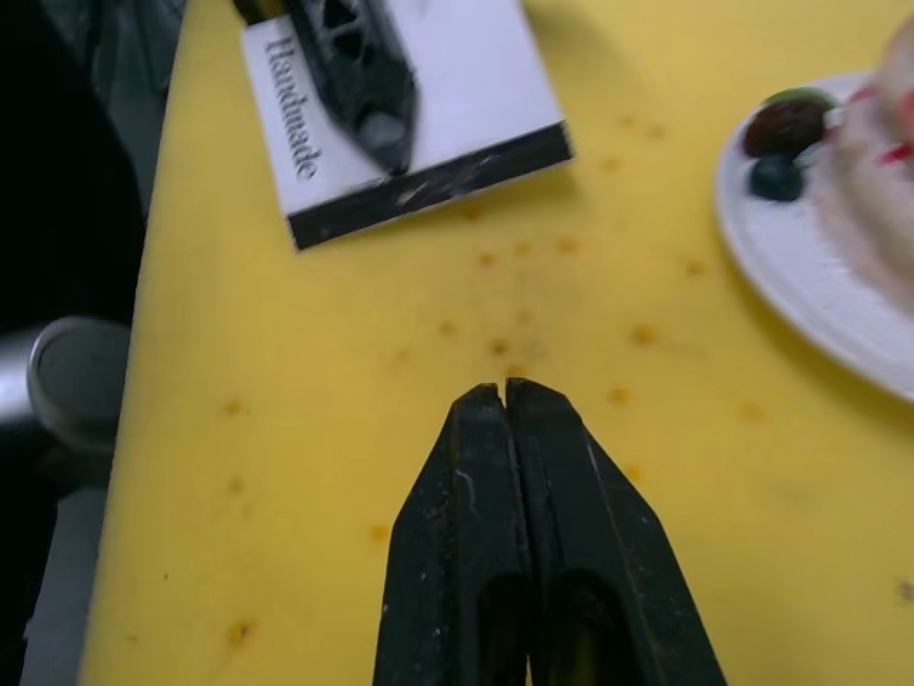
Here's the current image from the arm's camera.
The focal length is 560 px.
I'd like the distance from the camera to the black striking strip at column 429, row 186. Measure in meters. Roughly is fine.

Close to 0.16m.

